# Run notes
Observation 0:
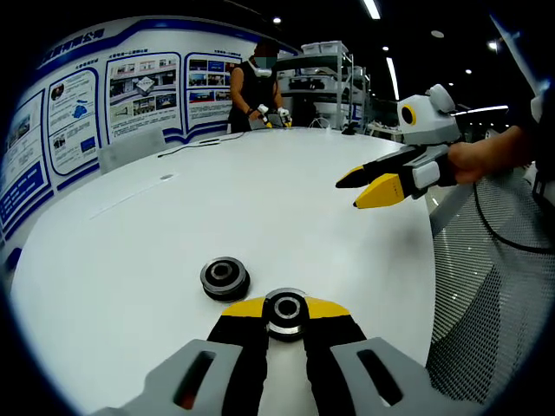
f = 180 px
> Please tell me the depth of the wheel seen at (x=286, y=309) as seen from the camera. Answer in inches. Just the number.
4.8
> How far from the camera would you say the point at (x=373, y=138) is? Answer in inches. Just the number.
50.2
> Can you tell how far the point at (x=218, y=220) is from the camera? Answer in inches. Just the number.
10.1
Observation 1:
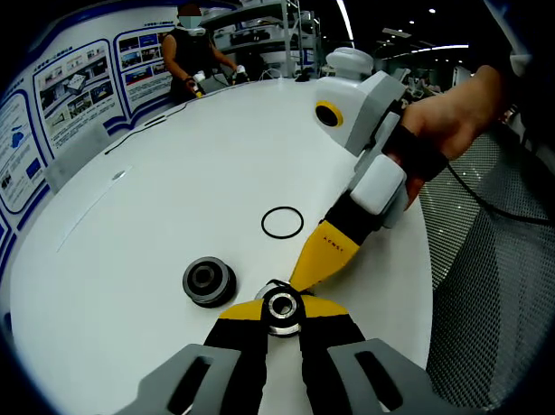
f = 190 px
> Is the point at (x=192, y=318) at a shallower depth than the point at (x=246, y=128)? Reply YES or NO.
YES
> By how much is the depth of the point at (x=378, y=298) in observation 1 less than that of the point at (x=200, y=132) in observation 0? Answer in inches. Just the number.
77.1
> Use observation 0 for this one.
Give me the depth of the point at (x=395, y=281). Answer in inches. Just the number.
6.1
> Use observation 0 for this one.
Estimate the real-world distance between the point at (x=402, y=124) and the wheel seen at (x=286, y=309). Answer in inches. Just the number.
10.1
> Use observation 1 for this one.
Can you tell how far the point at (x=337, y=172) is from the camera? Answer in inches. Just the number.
10.2
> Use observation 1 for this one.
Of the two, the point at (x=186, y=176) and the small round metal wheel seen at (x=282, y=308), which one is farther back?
point at (x=186, y=176)
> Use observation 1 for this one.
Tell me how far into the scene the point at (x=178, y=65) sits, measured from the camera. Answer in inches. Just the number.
39.1
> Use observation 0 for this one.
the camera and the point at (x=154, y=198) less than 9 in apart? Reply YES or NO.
NO
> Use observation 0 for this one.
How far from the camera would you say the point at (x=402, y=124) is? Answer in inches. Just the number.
7.4
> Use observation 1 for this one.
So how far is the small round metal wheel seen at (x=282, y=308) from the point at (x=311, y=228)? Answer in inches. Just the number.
3.5
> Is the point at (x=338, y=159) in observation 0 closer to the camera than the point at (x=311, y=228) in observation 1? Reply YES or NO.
NO
